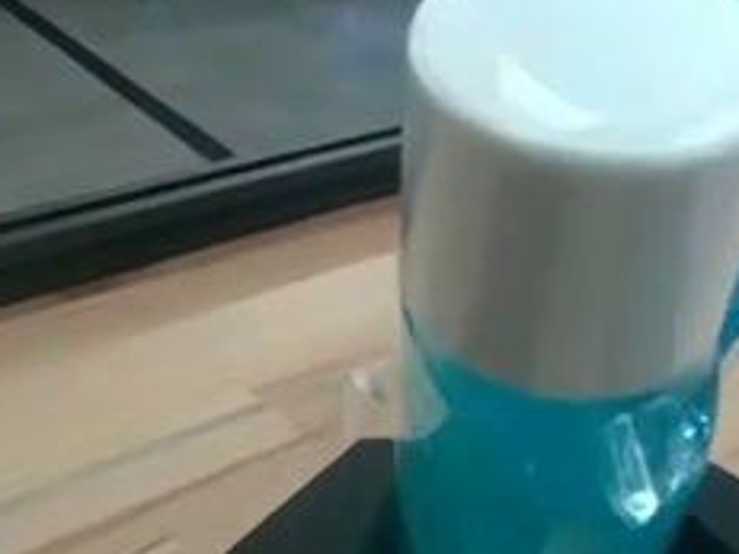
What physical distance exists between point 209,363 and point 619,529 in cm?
21.9

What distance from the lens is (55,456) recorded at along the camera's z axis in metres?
0.253

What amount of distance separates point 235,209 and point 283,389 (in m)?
0.087

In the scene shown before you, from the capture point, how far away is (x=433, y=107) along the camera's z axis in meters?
0.064

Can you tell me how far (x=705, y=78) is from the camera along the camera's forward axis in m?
0.063

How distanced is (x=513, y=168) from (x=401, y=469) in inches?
1.40

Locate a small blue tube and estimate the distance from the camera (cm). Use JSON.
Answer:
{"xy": [551, 465], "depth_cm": 7.5}

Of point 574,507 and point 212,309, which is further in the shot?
point 212,309

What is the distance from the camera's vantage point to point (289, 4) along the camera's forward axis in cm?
332.4

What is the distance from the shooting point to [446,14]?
0.068 m

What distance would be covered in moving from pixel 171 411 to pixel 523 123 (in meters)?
0.222

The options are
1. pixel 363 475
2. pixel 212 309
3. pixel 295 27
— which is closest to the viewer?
pixel 363 475

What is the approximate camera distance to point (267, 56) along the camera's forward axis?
2.912 metres

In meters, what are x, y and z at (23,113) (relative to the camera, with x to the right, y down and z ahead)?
(-0.815, -0.386, 2.498)

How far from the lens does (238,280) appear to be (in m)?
0.327

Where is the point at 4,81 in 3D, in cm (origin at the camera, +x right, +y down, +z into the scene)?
(-91.2, -48.9, 264.6)

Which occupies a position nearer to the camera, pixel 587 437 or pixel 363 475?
pixel 587 437

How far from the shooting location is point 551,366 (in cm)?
7.0
